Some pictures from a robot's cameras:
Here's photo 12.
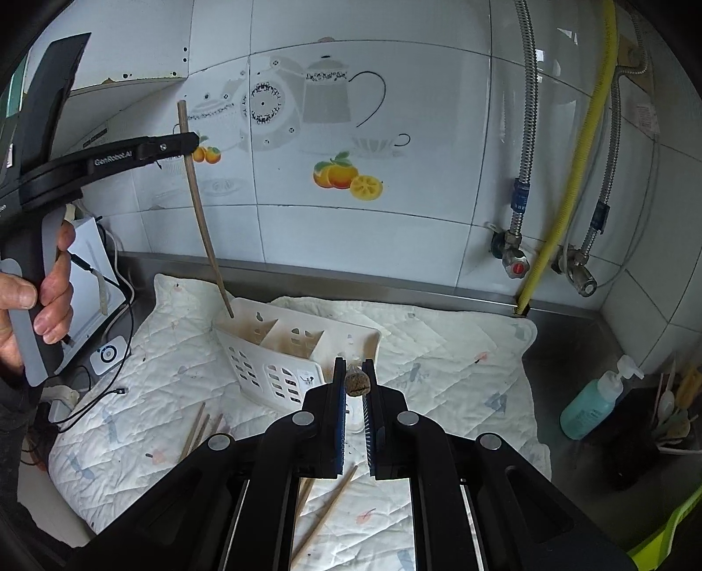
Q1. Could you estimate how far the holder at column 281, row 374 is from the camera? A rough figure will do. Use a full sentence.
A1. The depth of the holder at column 281, row 374 is 0.28 m.

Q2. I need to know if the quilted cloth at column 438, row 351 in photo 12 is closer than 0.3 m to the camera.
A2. No.

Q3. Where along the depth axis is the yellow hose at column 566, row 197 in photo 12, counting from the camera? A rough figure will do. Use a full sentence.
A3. From the look of it, the yellow hose at column 566, row 197 in photo 12 is 0.25 m from the camera.

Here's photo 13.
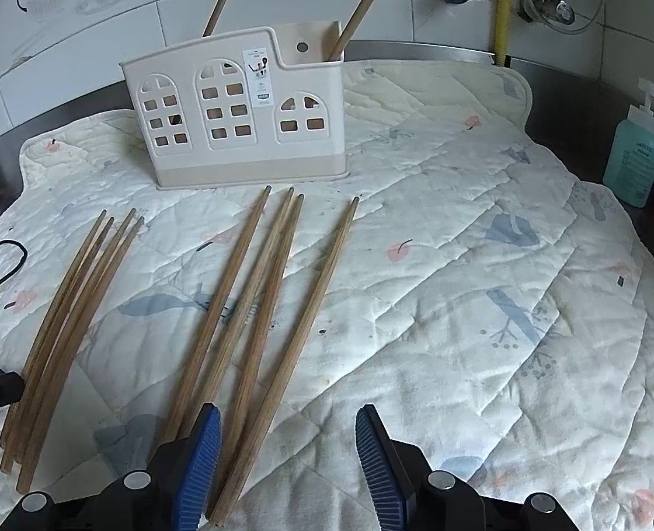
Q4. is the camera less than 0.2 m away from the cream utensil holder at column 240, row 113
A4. No.

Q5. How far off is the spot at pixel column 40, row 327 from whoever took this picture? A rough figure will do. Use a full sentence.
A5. Relative to the camera, the spot at pixel column 40, row 327 sits at a depth of 0.19 m.

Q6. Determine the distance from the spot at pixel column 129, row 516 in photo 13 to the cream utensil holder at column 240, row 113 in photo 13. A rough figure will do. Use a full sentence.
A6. Taking depth into account, the spot at pixel column 129, row 516 in photo 13 and the cream utensil holder at column 240, row 113 in photo 13 are 0.29 m apart.

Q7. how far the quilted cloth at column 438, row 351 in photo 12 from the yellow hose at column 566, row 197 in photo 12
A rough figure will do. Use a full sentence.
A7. distance from the quilted cloth at column 438, row 351 in photo 12 to the yellow hose at column 566, row 197 in photo 12 is roughly 0.32 m

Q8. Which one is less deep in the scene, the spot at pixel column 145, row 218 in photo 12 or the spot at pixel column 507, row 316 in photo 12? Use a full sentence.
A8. Comparing how far the spot at pixel column 145, row 218 in photo 12 and the spot at pixel column 507, row 316 in photo 12 are from the camera, the nearer is the spot at pixel column 507, row 316 in photo 12.

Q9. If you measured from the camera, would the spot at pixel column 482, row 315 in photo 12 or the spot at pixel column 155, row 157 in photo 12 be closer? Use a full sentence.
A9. In the depth comparison of the spot at pixel column 482, row 315 in photo 12 and the spot at pixel column 155, row 157 in photo 12, the closer one is the spot at pixel column 155, row 157 in photo 12.

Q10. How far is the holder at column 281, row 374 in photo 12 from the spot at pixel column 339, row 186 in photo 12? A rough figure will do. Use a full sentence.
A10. The distance separating the holder at column 281, row 374 in photo 12 and the spot at pixel column 339, row 186 in photo 12 is roughly 0.26 m.

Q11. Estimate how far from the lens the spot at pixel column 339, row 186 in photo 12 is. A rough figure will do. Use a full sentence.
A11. In camera coordinates, the spot at pixel column 339, row 186 in photo 12 has a depth of 0.36 m.

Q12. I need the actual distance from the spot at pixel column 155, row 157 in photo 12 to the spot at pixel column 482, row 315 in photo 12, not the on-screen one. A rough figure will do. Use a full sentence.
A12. The actual distance between the spot at pixel column 155, row 157 in photo 12 and the spot at pixel column 482, row 315 in photo 12 is close to 0.45 m.

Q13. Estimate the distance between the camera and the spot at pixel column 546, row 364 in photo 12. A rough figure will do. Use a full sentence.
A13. The spot at pixel column 546, row 364 in photo 12 appears at a camera distance of 0.41 m.

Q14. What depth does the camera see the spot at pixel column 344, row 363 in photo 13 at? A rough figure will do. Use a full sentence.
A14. The depth of the spot at pixel column 344, row 363 in photo 13 is 0.17 m.

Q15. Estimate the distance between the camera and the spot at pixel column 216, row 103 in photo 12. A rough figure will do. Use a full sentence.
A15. The spot at pixel column 216, row 103 in photo 12 has a depth from the camera of 0.30 m.

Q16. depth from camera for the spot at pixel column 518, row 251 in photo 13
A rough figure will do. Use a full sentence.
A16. Seen from the camera, the spot at pixel column 518, row 251 in photo 13 lies at a depth of 0.23 m.

